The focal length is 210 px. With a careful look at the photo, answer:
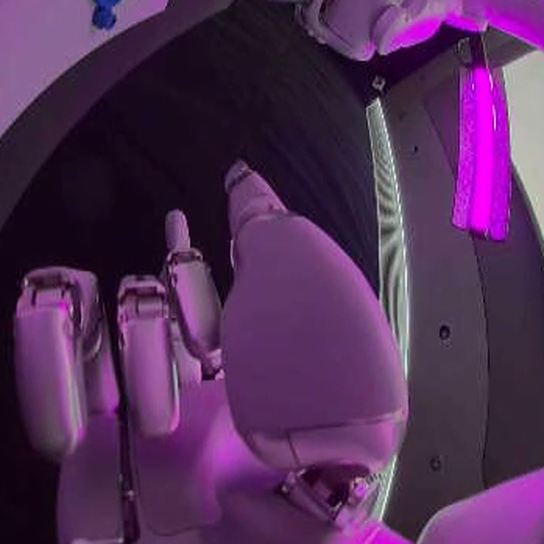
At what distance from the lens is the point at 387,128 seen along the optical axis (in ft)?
6.391

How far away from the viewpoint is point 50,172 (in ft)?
0.537

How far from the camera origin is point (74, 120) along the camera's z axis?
17.4 centimetres

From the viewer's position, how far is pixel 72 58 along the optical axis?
0.103m

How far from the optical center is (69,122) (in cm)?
16.5

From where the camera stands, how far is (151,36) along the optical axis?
9.12 inches
